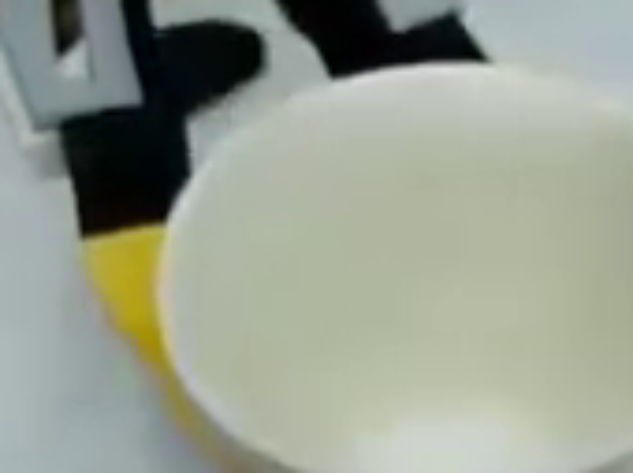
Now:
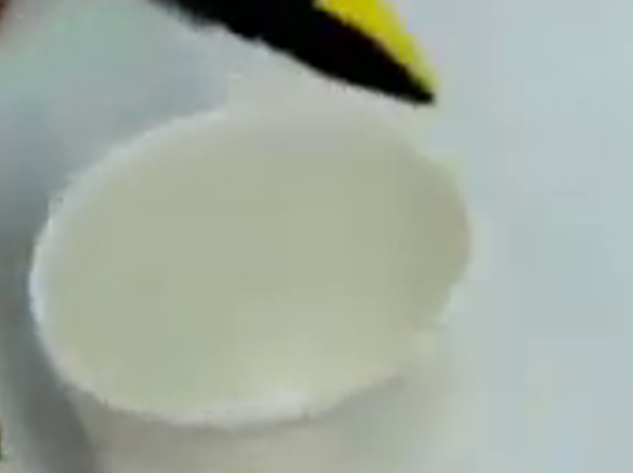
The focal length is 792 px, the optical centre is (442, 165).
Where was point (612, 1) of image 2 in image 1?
out of view
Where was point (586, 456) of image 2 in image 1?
out of view
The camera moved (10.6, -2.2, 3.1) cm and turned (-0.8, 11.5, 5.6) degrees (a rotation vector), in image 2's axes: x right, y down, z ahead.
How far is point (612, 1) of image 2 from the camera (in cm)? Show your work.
In image 1: out of view, so can't triangulate
Estimated depth ≈ 44.6 cm
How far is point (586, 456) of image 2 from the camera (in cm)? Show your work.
In image 1: out of view, so can't triangulate
Estimated depth ≈ 21.0 cm
